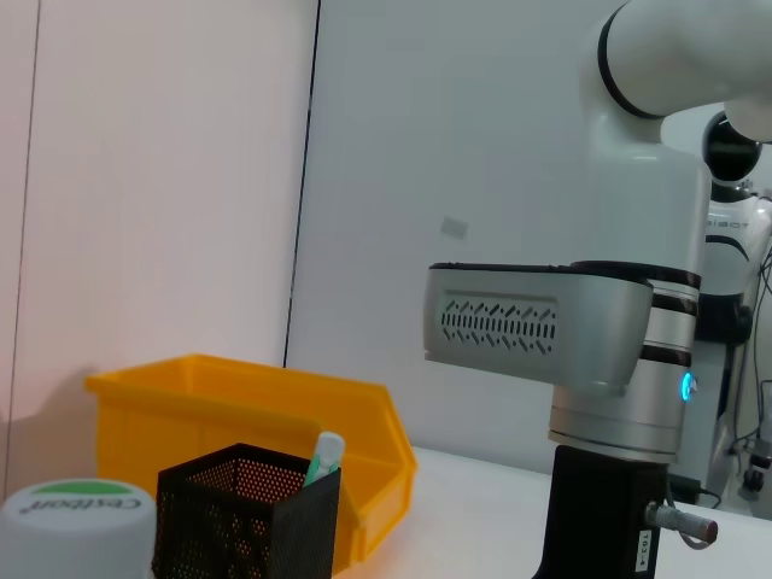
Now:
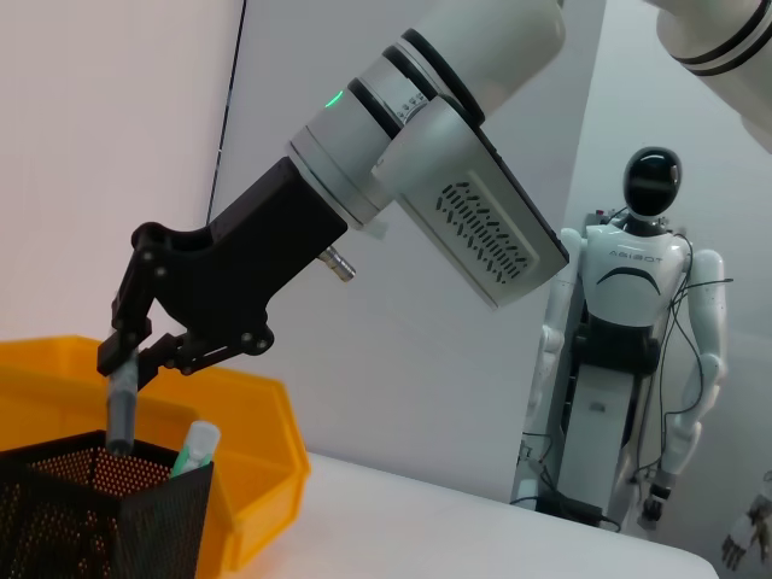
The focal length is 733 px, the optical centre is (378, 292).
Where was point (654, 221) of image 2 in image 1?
[737, 185]
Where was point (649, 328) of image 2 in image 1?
[740, 296]
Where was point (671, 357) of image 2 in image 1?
[763, 324]
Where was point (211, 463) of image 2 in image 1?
[339, 469]
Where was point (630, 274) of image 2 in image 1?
[716, 242]
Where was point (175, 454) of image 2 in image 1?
[307, 462]
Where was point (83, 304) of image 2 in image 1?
[197, 322]
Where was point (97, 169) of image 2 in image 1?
[200, 199]
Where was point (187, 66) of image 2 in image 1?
[270, 93]
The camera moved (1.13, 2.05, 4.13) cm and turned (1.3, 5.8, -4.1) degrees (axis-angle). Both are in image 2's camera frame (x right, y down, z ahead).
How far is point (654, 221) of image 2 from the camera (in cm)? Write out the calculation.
Same point in image 1: (737, 185)
Lens distortion: small
With the camera's turn undone = (737, 185) rotated by (-1.3, -5.8, 4.1) degrees = (654, 228)
Parallax in y = 228 − 221 = 7 px, too small to triangulate
Estimated depth ≈ 224.2 cm
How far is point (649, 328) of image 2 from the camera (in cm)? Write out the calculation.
Same point in image 1: (740, 296)
Lens distortion: small
With the camera's turn undone = (740, 296) rotated by (-1.3, -5.8, 4.1) degrees = (650, 334)
Parallax in y = 334 − 328 = 6 px, too small to triangulate
Estimated depth ≈ 232.1 cm
